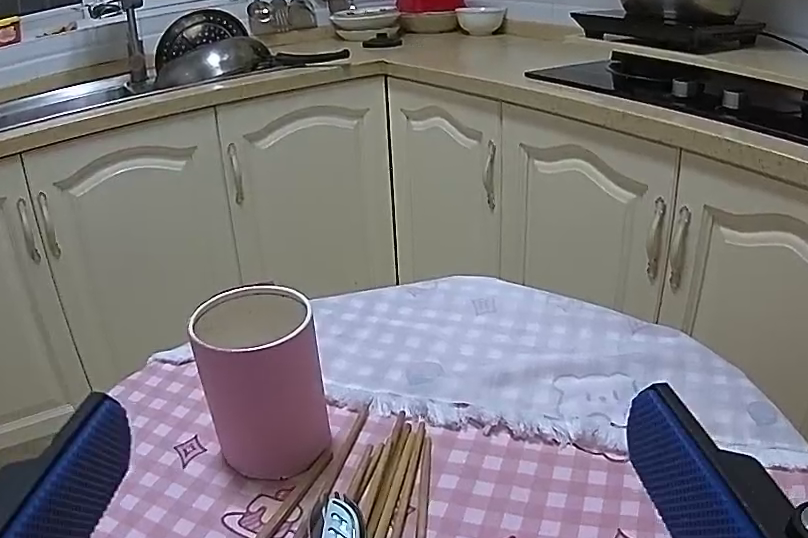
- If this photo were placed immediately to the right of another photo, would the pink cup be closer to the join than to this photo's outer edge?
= yes
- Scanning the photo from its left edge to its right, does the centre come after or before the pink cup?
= after
